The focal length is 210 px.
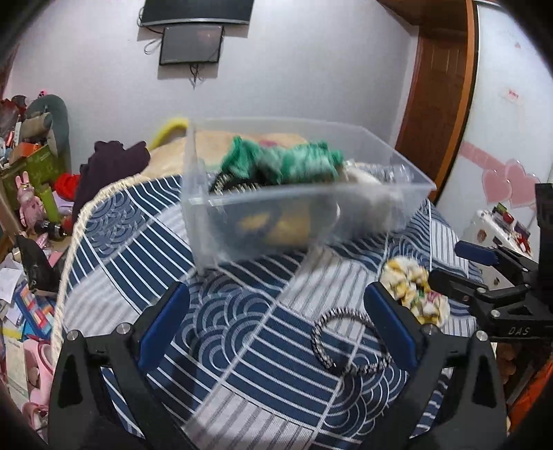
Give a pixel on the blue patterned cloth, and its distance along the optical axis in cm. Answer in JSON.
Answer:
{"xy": [242, 329], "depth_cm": 13.8}

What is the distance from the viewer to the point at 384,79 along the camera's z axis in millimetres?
1520

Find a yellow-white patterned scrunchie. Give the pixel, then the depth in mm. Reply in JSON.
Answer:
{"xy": [415, 291], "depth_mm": 159}

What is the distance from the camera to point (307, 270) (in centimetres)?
18.0

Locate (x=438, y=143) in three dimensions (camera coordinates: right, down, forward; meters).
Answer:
(1.492, -0.749, 1.444)

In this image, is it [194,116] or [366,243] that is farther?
[194,116]

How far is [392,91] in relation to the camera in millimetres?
1627

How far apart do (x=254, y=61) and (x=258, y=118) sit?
53.62 inches

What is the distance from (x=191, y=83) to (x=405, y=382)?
1608mm

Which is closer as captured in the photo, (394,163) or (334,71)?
(394,163)

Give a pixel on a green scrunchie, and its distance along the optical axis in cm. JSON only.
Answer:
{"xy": [287, 163], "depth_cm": 15.4}

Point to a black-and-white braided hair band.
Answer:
(346, 343)

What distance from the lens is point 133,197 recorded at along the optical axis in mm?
207

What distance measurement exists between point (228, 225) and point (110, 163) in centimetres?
66.8

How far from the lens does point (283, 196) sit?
132 mm

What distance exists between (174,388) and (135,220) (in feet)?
0.543

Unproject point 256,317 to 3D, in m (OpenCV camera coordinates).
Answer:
(-0.015, 0.069, 0.146)

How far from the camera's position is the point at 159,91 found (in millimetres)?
1055

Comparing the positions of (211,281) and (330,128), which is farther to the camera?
(330,128)

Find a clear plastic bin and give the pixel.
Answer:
(411,173)

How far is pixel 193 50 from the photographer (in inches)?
36.04

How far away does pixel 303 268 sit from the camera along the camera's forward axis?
0.591 ft
